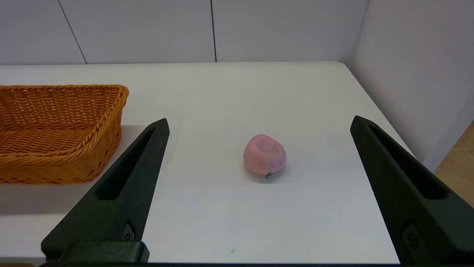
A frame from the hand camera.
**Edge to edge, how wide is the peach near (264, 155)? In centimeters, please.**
5.9 cm

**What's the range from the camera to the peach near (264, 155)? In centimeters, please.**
31.4 cm

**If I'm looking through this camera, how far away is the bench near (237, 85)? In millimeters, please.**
577 mm

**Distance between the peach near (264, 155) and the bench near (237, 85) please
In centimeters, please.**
30.2 cm

